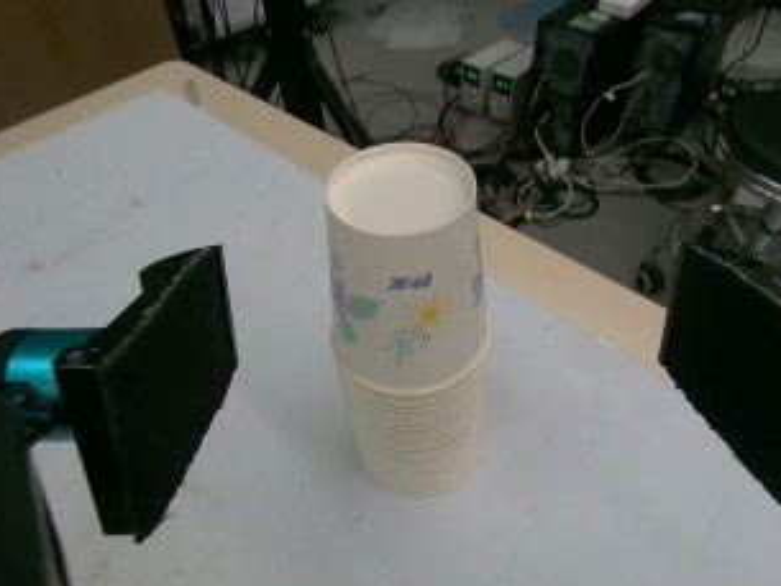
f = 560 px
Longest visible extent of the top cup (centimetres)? 9.6 cm.
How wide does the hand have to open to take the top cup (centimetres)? 5.5 cm.
